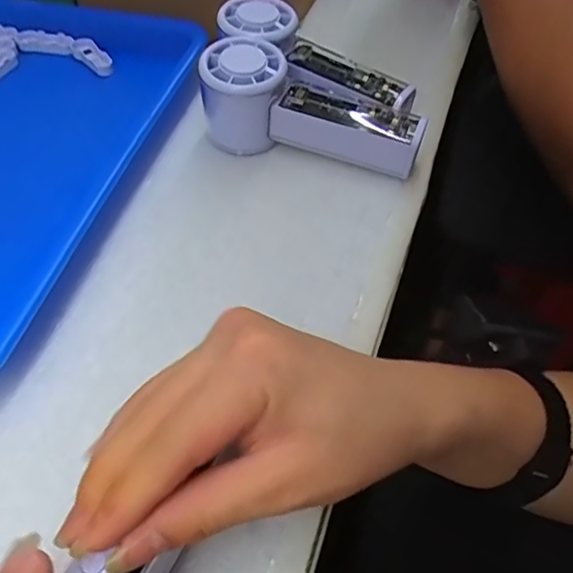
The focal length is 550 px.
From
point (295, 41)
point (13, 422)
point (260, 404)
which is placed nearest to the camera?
point (260, 404)

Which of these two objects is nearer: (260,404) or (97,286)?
(260,404)

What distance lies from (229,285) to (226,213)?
5.8 centimetres

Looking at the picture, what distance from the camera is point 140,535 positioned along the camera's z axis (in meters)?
0.191

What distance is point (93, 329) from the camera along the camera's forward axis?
1.022 ft

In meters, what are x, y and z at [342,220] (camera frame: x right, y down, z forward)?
(0.036, -0.043, 0.353)

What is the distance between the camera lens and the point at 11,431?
0.277 m

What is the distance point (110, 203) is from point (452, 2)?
1.273ft

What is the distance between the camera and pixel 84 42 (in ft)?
1.511

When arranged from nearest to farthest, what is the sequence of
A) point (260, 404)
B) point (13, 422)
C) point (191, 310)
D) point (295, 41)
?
1. point (260, 404)
2. point (13, 422)
3. point (191, 310)
4. point (295, 41)

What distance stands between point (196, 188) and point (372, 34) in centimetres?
29.9

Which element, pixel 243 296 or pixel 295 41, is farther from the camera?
pixel 295 41

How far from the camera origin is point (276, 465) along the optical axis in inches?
7.91

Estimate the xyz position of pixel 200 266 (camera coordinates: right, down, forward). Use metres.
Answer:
(-0.053, -0.012, 0.335)

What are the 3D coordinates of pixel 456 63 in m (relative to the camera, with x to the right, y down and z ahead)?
(0.150, -0.197, 0.484)

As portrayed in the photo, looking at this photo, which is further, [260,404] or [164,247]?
[164,247]

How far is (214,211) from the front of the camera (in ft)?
1.178

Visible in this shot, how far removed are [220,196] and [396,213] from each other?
11.7 cm

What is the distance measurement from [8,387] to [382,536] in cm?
29.1

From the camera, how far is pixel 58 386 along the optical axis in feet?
0.953

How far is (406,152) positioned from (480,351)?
134 mm

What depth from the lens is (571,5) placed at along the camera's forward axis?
0.395 metres

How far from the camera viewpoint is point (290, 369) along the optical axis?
0.196 m
